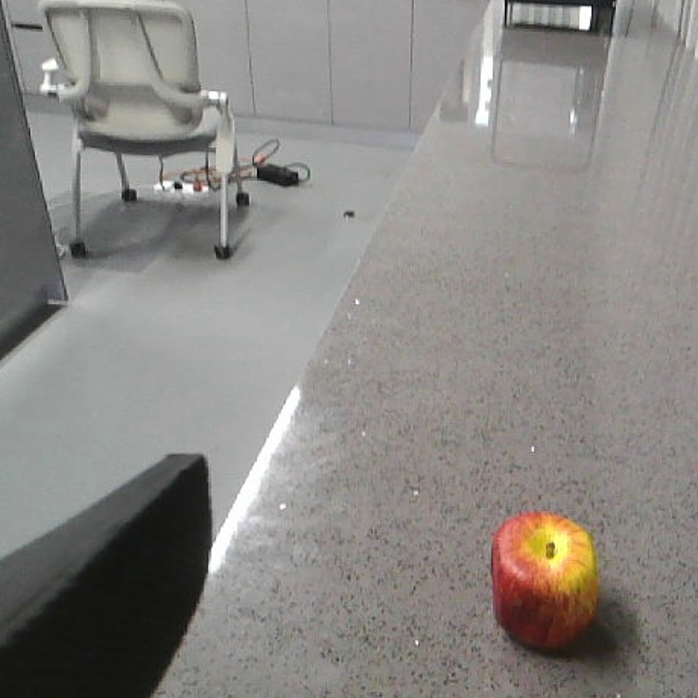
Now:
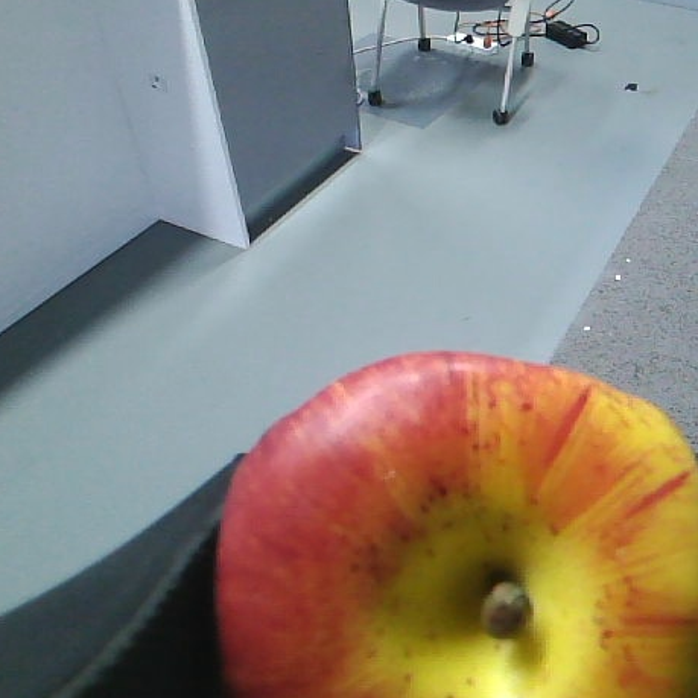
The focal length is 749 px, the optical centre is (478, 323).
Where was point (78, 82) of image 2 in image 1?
out of view
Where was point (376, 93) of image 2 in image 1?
[79, 245]
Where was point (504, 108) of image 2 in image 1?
[225, 243]
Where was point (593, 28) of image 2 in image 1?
[303, 166]
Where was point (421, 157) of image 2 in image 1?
[140, 300]
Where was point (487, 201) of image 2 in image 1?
[220, 332]
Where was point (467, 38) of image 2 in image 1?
[175, 185]
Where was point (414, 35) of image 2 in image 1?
[116, 187]
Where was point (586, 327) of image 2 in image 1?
[326, 362]
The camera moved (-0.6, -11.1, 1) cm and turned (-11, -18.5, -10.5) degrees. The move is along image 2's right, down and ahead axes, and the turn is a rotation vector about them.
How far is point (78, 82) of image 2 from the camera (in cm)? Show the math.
In image 1: out of view, so can't triangulate
Estimated depth ≈ 184.9 cm
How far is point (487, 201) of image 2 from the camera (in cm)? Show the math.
In image 1: (220, 332)
Lens distortion: small
Without the rotation = (220, 332) rotated by (11, 18.5, 10.5) degrees = (484, 166)
Disparity in y = 166 − 201 = -35 px
Pixels from centre = 166 − 323 = -157 px
Depth = (focal length × move down − pixels from centre × move ahead) ÷ disparity = (749 × (-11.1) − (-157) × 1) ÷ (-35) = (-8313.9 − (-157)) ÷ (-35) = -8156.9 ÷ (-35) = 233.1 cm
